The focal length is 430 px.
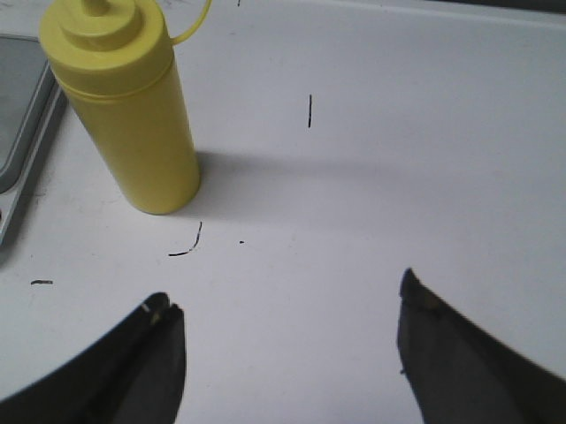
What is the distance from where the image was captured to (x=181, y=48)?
0.436 m

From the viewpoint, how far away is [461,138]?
0.409 m

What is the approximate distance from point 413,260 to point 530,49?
287mm

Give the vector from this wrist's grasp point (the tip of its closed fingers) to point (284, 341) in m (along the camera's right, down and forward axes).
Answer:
(0.000, 0.069, 0.200)

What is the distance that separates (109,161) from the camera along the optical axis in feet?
0.946

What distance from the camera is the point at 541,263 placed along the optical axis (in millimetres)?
356

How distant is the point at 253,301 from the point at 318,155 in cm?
14.4

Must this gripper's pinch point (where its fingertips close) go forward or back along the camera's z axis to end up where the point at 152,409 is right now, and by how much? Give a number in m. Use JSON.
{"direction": "back", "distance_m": 0.023}

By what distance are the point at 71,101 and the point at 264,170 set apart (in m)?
0.175

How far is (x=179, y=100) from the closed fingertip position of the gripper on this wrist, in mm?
188

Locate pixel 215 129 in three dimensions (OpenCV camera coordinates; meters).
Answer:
(-0.059, -0.066, 0.396)

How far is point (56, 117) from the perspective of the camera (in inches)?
15.13

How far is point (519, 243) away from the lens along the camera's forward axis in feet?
1.191

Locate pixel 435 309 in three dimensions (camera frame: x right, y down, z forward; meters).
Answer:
(0.034, 0.024, 0.096)

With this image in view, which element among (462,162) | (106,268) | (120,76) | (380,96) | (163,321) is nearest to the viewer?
(163,321)

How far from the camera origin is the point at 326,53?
1.468 ft

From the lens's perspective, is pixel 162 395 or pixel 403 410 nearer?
pixel 162 395

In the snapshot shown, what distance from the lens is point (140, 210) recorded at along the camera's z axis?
1.163 ft

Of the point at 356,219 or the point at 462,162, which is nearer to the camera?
the point at 356,219

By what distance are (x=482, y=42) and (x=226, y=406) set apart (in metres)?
0.433

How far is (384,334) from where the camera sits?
32.3cm

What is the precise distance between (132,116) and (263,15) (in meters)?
0.279

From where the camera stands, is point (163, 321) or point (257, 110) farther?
point (257, 110)

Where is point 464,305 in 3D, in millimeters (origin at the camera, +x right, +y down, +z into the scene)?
(141, 79, 337)

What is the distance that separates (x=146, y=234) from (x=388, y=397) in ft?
0.709

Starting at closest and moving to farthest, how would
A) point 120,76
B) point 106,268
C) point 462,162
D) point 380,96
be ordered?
point 120,76 → point 106,268 → point 462,162 → point 380,96

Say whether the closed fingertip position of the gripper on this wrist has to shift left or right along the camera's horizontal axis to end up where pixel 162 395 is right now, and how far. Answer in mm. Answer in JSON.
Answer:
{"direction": "left", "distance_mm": 30}
